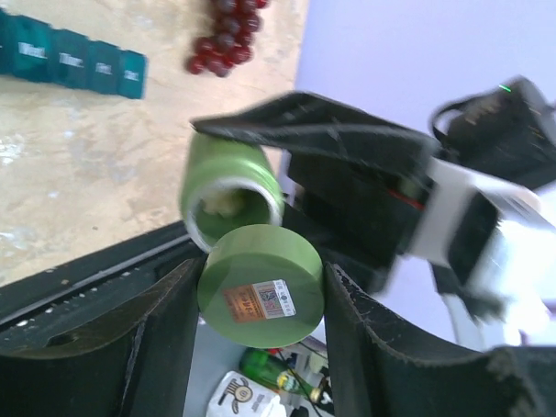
<question>Does the round green plastic cap at (258, 277) lie beyond 20 cm of the camera? (yes/no)</question>
<answer>No.</answer>
<question>Find the depth of pixel (180, 330). Report lengths in centimeters.</question>
<answer>Approximately 7.6 cm.</answer>
<question>How far does pixel (257, 28) lie from the point of view of this shot? Report lengths in centimeters.</question>
<answer>Its depth is about 40.0 cm.</answer>
<question>Is it the case that pixel (48, 276) lies farther from the camera than pixel (437, 174)? (yes/no)</question>
<answer>Yes.</answer>
<question>Which object lies further away from the lens, pixel (237, 48) or pixel (338, 196)?</question>
<answer>Pixel (237, 48) is further.</answer>
<question>What's the 3D distance the round green plastic cap at (258, 277) to pixel (237, 48)? Report lengths in centimeters.</question>
<answer>Roughly 35.8 cm in a straight line.</answer>
